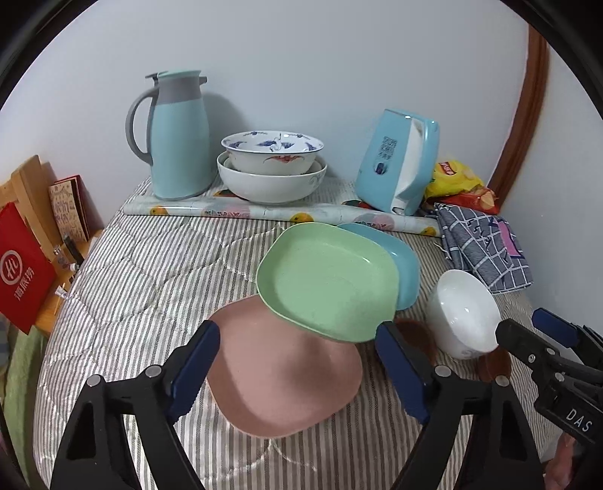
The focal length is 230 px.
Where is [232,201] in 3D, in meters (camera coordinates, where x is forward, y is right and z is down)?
(0.373, -0.110, -0.103)

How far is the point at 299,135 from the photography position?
0.421 metres

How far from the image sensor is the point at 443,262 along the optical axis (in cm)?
36.5

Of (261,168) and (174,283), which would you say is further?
(261,168)

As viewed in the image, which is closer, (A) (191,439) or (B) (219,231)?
(A) (191,439)

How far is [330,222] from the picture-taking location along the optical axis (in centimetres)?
37.1

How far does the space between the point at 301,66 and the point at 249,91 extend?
0.116 m

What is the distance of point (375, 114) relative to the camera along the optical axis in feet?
1.358

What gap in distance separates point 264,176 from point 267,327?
0.203m

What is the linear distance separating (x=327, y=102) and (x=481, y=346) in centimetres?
50.6

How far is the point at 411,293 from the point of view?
275 mm

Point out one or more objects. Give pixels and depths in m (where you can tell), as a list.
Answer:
- pink plate [283,377]: 0.208 m
- brown dish [494,364]
- green plate [328,279]: 0.259 m
- white bowl [466,313]: 0.259 m

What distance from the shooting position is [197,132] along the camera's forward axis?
328 mm

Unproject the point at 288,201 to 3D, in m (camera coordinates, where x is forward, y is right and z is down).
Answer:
(0.362, -0.016, -0.098)

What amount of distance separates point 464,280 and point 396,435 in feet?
0.719

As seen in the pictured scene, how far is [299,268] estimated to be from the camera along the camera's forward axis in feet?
0.861

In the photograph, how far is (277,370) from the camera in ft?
0.695

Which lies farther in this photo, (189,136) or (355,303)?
(189,136)
